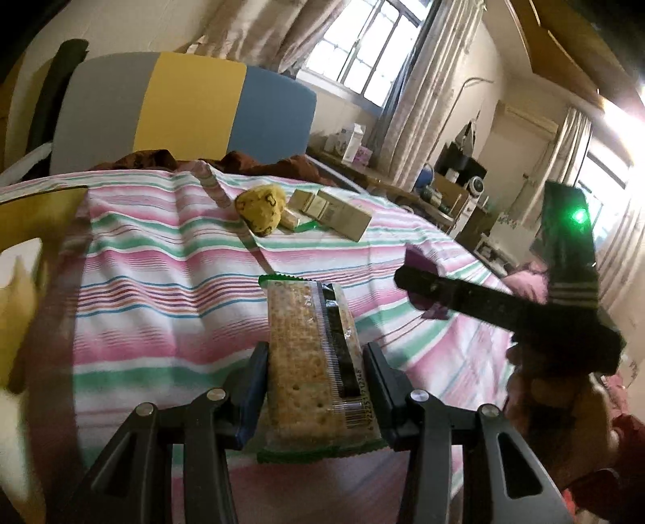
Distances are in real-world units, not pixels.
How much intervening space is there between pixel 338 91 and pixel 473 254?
218.6 centimetres

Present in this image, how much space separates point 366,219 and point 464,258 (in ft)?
1.49

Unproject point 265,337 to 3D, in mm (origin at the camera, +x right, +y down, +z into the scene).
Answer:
(-35, 37, 160)

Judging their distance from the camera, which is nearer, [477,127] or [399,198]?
[399,198]

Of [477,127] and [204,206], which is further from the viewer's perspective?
[477,127]

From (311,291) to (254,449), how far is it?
9.3 cm

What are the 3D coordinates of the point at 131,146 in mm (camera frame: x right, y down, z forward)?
(-653, -475, 592)

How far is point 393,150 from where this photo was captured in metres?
1.41

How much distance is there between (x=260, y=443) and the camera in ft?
0.34

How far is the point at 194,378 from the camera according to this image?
123mm

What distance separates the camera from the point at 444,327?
26.9 cm

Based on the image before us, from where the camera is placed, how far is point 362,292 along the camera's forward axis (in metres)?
0.26

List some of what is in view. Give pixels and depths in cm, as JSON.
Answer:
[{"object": "striped sheet", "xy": [161, 282], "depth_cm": 16.5}, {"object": "cracker pack", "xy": [315, 363], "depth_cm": 10.2}]

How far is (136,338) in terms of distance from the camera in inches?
4.67

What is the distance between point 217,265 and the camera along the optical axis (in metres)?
0.20

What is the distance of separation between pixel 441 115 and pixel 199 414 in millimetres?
2085

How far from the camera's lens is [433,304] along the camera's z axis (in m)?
0.17

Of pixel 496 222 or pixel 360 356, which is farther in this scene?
pixel 496 222
